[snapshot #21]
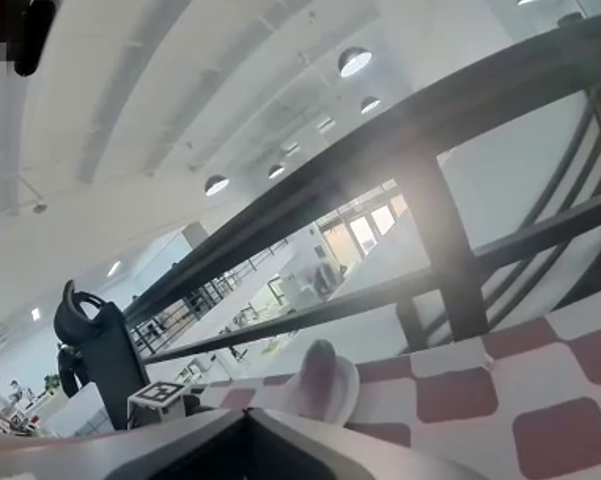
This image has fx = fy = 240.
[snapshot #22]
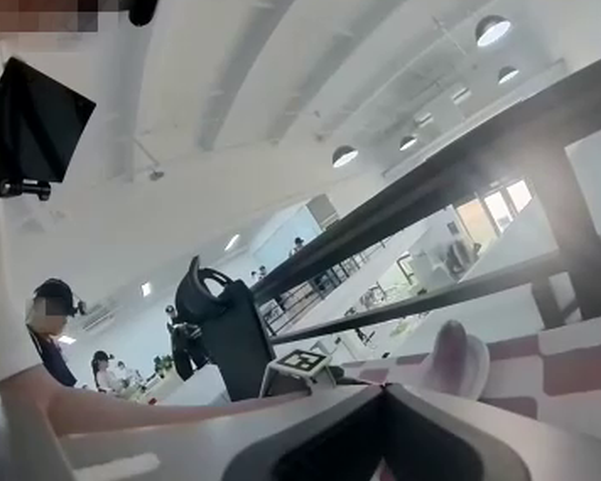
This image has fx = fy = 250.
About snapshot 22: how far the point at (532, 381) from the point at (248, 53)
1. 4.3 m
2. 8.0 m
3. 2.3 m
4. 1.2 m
1.
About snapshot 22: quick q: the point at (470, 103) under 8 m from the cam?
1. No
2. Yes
2.
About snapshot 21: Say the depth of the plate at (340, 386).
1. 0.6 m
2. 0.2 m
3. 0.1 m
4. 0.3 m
4.
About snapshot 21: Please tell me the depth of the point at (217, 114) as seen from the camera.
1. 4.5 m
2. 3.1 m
1.
